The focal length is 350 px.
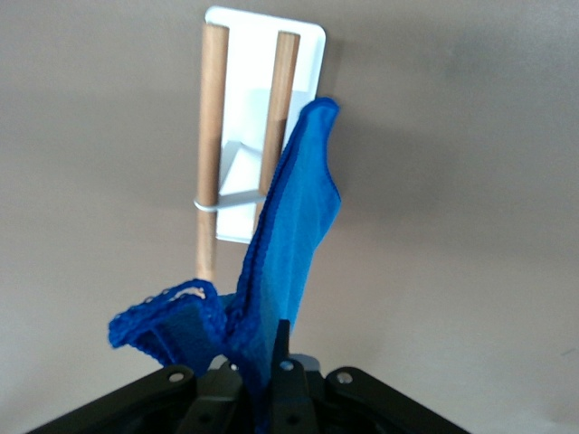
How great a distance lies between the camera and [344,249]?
1.436 ft

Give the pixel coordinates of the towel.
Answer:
[289, 244]

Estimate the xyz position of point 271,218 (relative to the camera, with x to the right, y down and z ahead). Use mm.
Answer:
(-9, -1, 157)

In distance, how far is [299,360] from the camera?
0.130 meters

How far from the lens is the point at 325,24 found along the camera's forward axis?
312 mm

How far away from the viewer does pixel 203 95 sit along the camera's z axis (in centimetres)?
22.0

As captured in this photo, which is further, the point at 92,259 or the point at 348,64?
the point at 92,259

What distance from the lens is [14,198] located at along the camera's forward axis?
1.350 feet

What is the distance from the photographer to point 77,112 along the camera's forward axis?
0.357 m

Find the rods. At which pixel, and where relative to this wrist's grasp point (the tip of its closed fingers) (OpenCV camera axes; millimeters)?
[212, 136], offset (-43, -118, 68)

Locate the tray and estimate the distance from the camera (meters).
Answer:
[308, 53], 0.316 meters

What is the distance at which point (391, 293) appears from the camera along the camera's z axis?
474mm

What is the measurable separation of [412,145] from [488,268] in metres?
0.207

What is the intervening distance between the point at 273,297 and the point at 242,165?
9.82 inches

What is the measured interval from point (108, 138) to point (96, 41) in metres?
0.094

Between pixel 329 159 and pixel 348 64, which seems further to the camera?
pixel 329 159

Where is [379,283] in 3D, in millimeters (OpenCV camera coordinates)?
(116, 83, 465)

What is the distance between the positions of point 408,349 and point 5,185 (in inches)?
22.66

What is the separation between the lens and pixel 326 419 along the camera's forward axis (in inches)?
4.28

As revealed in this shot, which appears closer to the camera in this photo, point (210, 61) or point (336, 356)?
point (210, 61)
